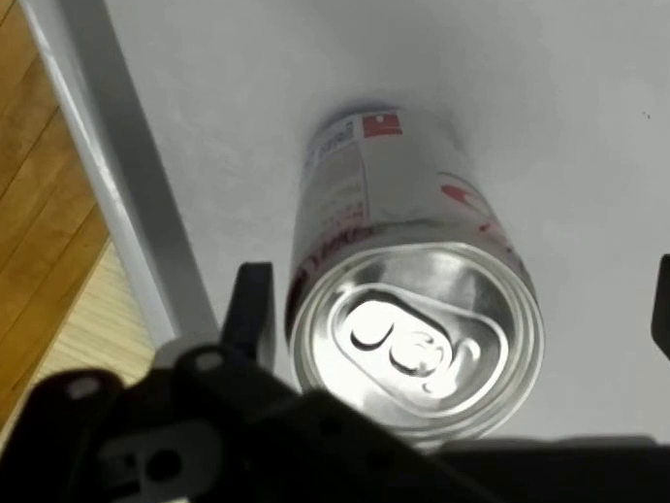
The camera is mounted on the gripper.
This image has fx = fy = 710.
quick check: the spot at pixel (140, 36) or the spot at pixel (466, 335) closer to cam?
spot at pixel (466, 335)
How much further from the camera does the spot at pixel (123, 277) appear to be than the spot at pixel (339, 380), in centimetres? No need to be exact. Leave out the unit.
11
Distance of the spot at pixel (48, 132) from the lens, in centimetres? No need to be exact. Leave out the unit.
100
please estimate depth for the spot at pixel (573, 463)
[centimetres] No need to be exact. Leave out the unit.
9
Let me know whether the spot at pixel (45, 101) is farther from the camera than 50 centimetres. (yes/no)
yes
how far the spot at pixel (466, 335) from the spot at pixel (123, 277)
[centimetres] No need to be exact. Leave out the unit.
16
